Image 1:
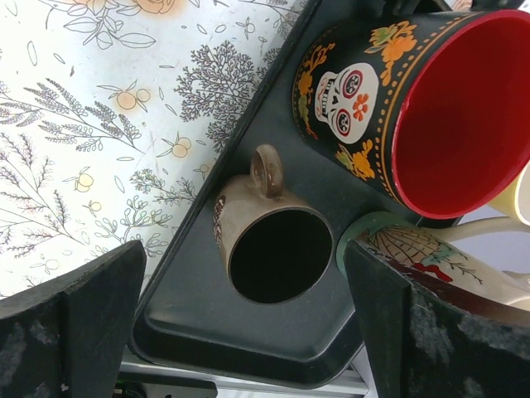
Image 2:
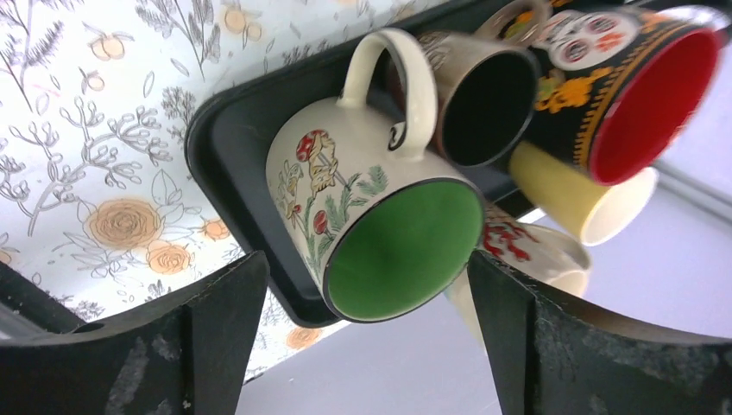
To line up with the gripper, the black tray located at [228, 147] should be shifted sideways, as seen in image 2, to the right.
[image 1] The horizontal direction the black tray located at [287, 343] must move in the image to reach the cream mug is right.
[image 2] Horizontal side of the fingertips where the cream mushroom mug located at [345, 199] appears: left
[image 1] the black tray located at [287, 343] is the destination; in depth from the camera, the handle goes farther
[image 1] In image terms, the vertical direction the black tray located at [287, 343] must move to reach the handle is up.
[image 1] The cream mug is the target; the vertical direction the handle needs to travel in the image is down.
